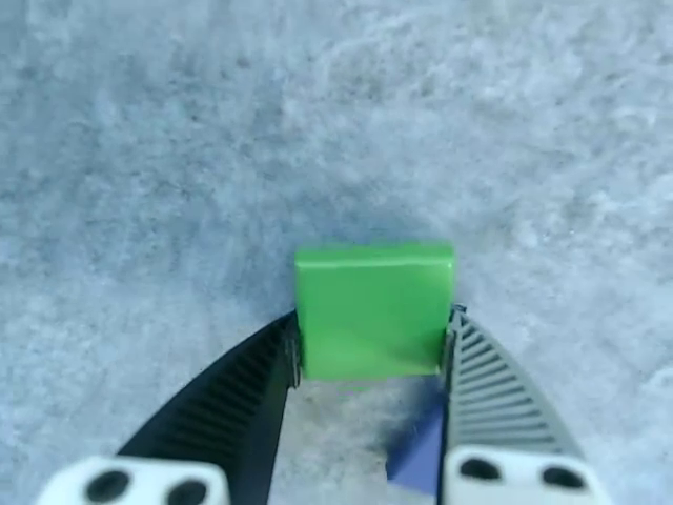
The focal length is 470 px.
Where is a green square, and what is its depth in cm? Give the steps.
Position in the image: (372, 304)
Opposite edges: (297, 315), (449, 309)
Apparent size = sqrt((449 - 297)**2 + (315 - 309)**2) = 152 px
True size ~ 3.5 cm
Depth = focal length * true size / apparent size = 470 * 3.5 / 152 = 10.8 cm
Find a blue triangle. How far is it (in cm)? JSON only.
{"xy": [412, 467], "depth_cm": 14.0}
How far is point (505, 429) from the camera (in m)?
0.083
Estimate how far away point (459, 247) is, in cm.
11.4
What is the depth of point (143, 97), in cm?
9.7
